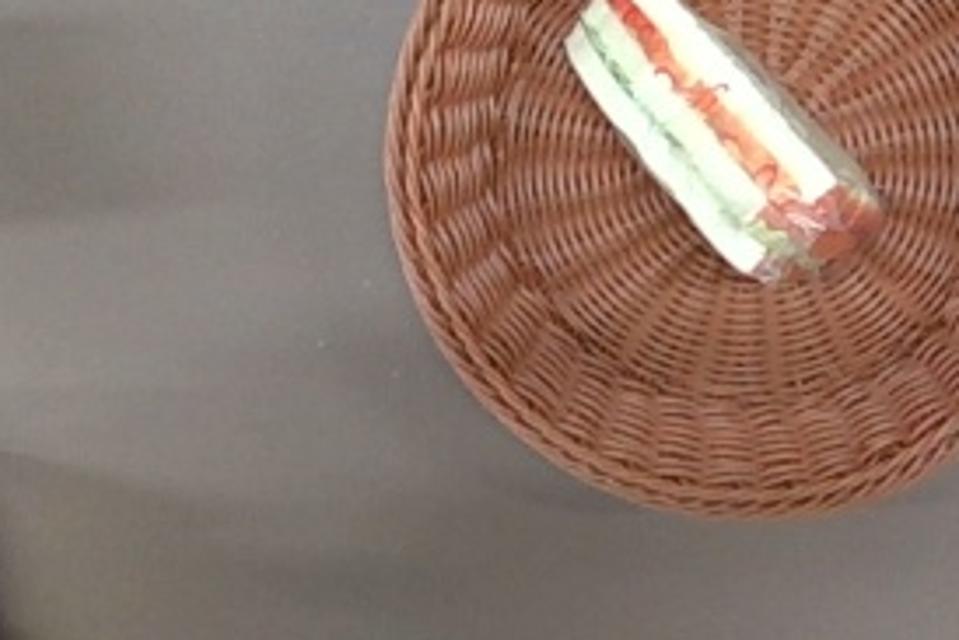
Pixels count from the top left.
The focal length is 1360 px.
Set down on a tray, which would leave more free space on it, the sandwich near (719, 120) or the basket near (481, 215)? the sandwich
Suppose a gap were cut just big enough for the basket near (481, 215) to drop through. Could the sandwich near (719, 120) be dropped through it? yes
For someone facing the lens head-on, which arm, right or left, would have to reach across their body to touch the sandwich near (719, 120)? right
